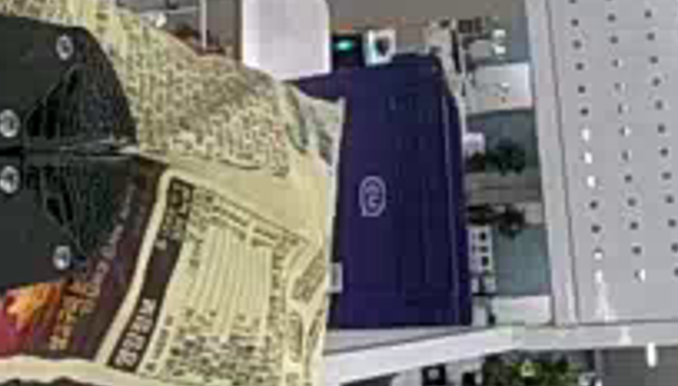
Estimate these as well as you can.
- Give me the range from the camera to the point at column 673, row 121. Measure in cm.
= 47.0
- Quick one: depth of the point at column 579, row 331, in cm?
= 46.8
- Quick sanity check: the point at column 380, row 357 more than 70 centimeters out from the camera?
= No.
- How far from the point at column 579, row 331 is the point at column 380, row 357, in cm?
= 15.6
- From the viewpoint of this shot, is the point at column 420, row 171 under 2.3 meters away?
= Yes.
